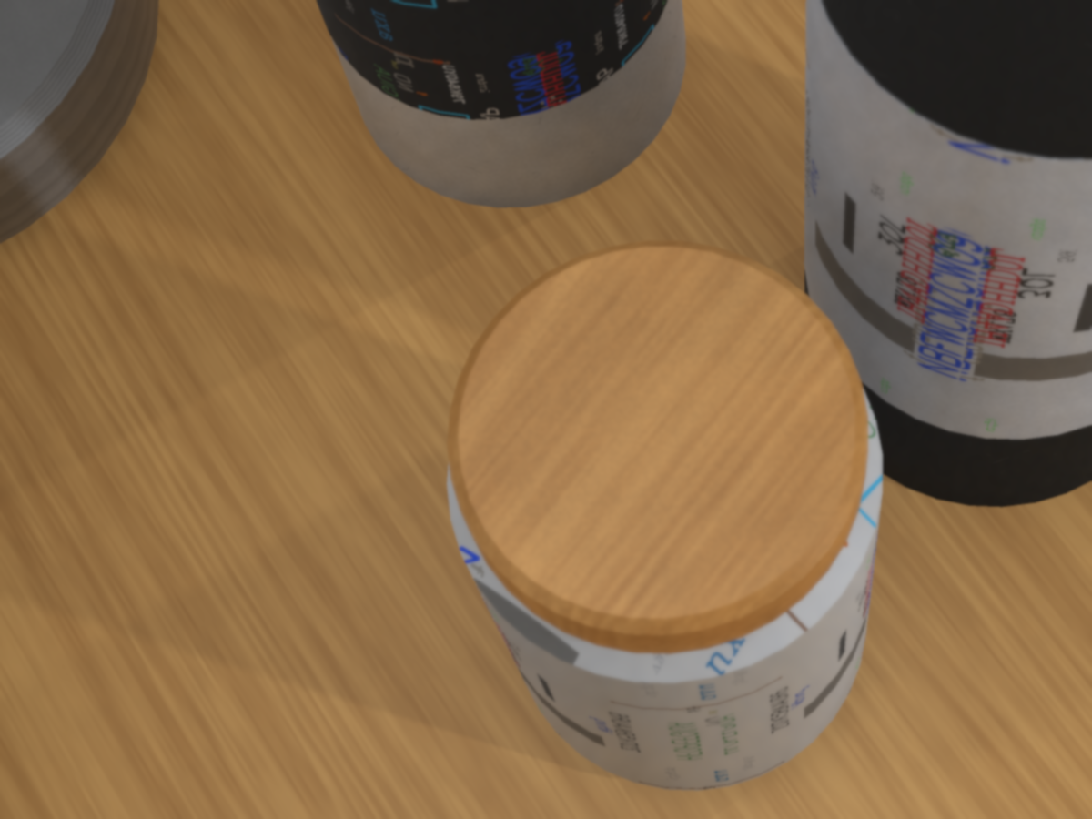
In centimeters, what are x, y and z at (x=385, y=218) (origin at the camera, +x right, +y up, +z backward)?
(-3.6, 4.2, -46.8)

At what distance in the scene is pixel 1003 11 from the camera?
0.856 feet

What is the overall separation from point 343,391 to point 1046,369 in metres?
0.159

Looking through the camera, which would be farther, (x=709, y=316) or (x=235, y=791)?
(x=235, y=791)

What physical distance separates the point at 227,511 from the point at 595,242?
98 mm

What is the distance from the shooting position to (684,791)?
41.5 cm

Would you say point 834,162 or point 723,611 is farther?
point 834,162

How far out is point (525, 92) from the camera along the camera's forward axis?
42.0 cm

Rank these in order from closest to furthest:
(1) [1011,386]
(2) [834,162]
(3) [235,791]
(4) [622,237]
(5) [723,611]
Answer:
(5) [723,611] < (2) [834,162] < (1) [1011,386] < (3) [235,791] < (4) [622,237]

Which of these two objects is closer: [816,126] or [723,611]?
[723,611]

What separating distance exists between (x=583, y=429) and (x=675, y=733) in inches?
2.62

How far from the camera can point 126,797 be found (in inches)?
16.81

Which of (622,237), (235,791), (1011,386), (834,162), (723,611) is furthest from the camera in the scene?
(622,237)

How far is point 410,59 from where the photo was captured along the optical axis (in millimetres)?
411

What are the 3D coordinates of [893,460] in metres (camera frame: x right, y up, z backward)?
(0.069, -0.010, -0.423)

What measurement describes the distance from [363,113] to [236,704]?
132 millimetres

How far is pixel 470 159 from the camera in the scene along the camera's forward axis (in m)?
0.446

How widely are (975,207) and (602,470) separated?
6.8 centimetres

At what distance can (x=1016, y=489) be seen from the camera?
1.374 feet

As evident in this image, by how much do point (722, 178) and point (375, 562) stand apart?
113 mm

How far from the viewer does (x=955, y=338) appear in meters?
0.355

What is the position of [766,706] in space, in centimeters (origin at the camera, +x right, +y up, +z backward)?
(3.7, -5.0, -35.8)

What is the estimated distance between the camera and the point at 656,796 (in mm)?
415
